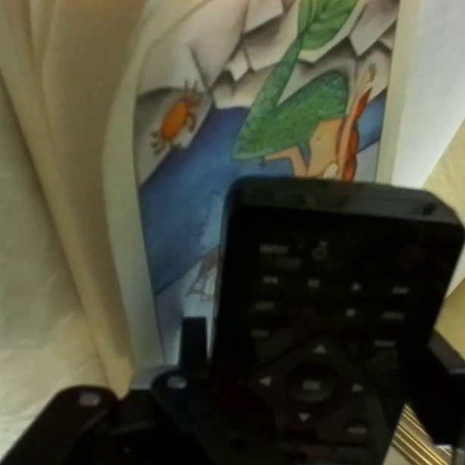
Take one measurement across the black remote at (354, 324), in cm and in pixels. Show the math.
Real span ≈ 5.4 cm
Endpoints: (216, 310), (430, 333)
Span in the image = √((430 − 216)² + (333 − 310)²) = 215 px
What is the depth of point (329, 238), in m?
0.127
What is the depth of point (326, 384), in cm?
14.3
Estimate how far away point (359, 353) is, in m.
0.140
